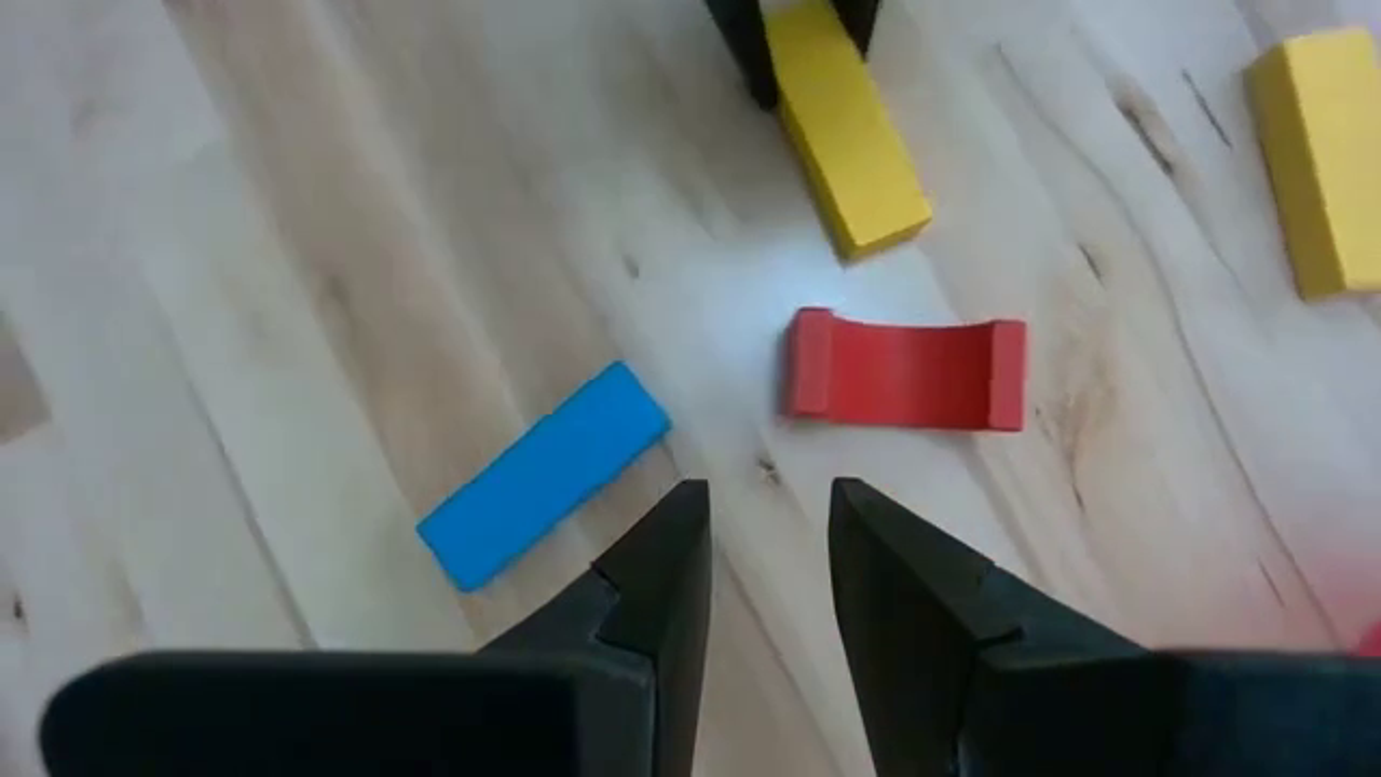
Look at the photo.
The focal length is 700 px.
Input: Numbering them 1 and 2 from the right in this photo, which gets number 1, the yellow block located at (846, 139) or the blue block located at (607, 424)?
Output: the yellow block
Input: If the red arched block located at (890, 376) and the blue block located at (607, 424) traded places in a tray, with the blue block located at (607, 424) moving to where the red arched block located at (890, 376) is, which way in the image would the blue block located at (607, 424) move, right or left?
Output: right
